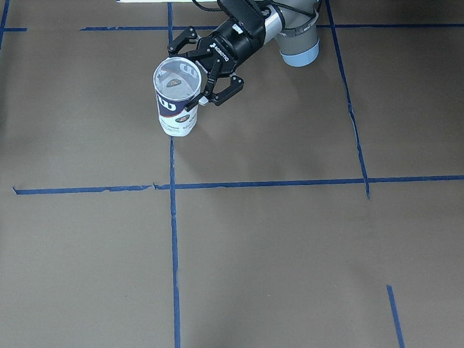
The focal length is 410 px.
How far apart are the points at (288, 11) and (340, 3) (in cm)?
43.6
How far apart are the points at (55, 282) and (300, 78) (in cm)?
66.9
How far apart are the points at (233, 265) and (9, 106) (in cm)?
57.7
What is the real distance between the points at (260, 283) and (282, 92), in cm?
41.7
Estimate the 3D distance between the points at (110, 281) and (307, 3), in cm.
60.7
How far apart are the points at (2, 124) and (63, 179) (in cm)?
18.8
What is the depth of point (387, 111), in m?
0.927
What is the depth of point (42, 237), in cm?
78.3
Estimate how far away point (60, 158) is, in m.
0.849
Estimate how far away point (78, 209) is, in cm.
80.7
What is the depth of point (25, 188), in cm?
81.7
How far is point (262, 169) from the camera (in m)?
0.855
